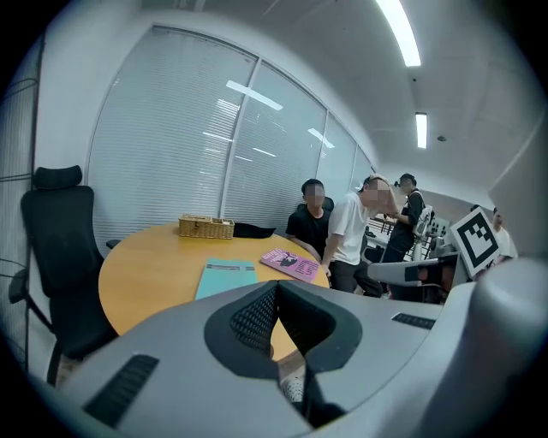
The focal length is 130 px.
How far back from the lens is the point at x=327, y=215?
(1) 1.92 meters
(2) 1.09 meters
(2) 1.09 meters
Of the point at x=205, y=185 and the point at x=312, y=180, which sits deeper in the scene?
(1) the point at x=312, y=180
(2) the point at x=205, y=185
(1) the point at x=312, y=180
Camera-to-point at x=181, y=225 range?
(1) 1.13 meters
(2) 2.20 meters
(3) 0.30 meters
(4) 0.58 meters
(4) 0.58 meters
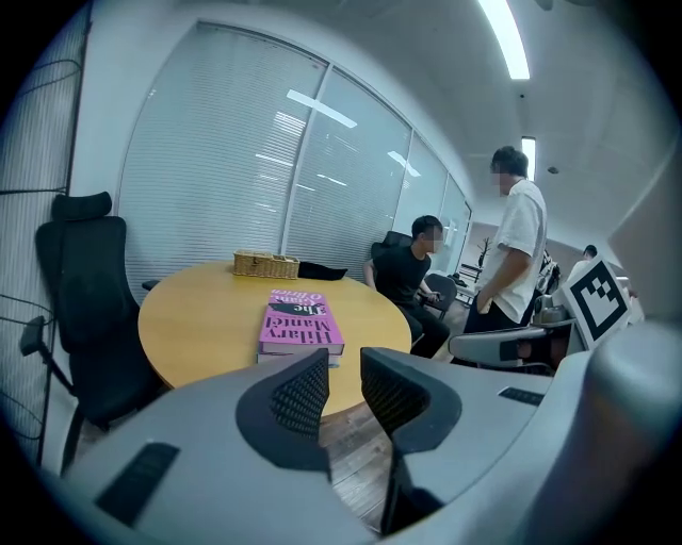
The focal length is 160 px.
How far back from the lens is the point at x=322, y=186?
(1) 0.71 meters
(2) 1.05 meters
(2) 1.05 meters
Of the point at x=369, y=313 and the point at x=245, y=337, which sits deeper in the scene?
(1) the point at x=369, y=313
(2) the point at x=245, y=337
(1) the point at x=369, y=313
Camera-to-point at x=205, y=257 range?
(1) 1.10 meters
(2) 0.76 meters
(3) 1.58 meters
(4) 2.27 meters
(2) 0.76 meters
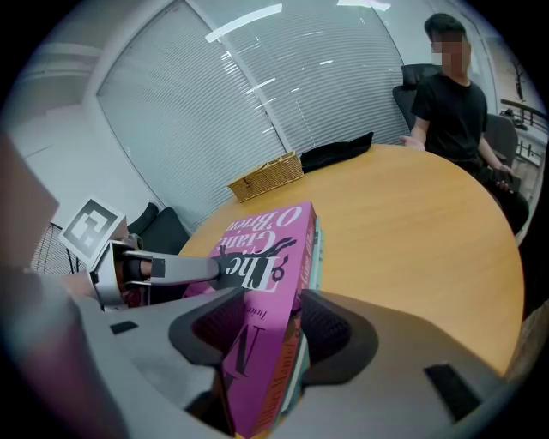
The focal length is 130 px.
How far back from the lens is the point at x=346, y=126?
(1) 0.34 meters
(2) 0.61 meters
(2) 0.61 meters
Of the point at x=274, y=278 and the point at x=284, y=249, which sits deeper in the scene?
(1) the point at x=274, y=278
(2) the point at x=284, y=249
(2) the point at x=284, y=249
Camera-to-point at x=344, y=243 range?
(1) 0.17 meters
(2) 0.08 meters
(1) 0.17 meters
